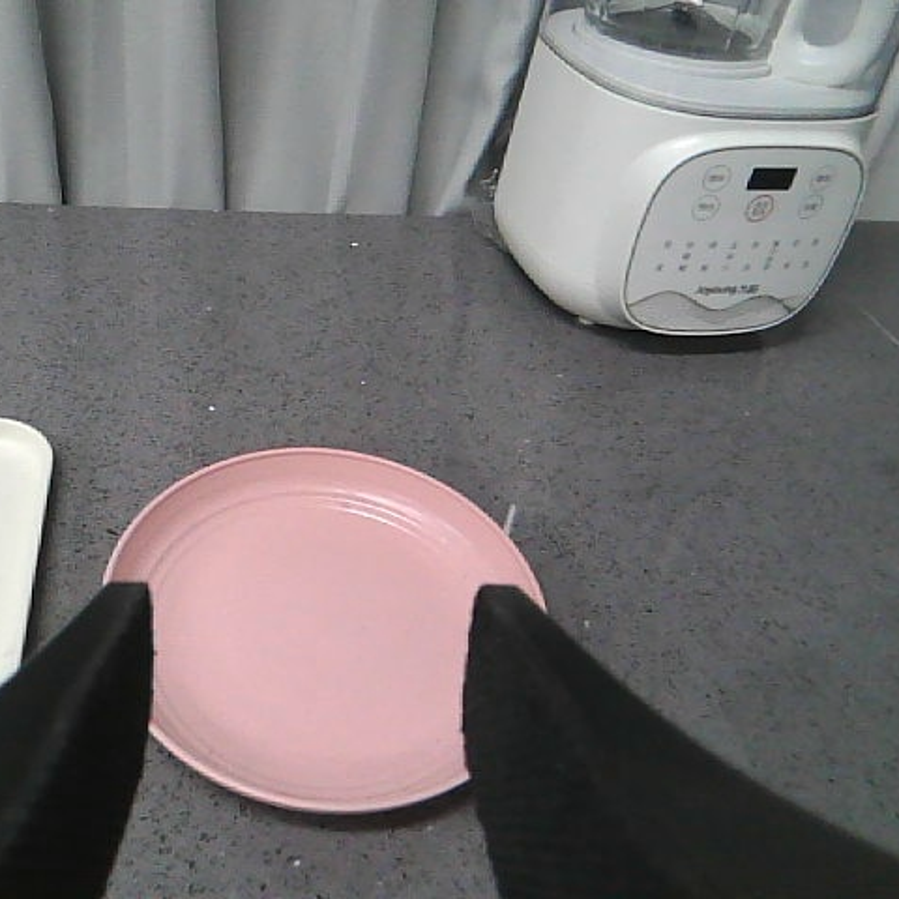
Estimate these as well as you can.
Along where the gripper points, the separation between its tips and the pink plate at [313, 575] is twenty-nine centimetres.
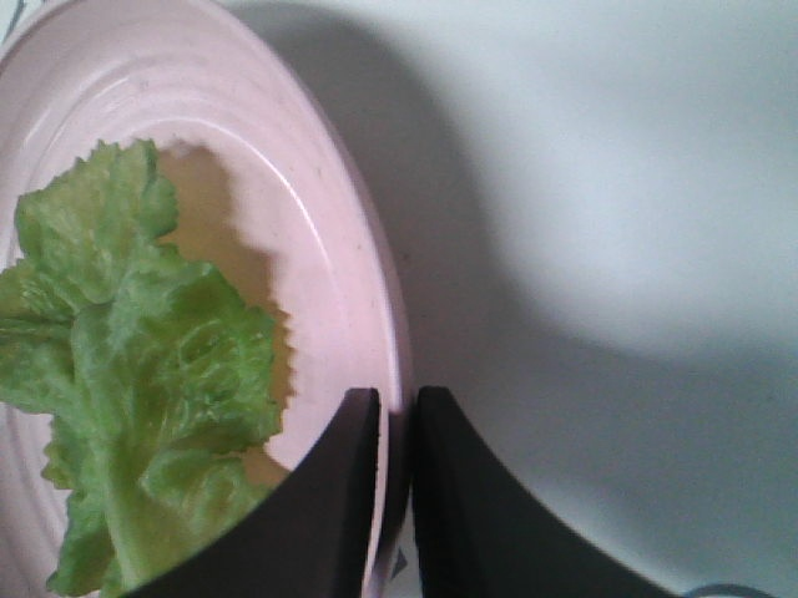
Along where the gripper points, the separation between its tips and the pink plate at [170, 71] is eight centimetres.
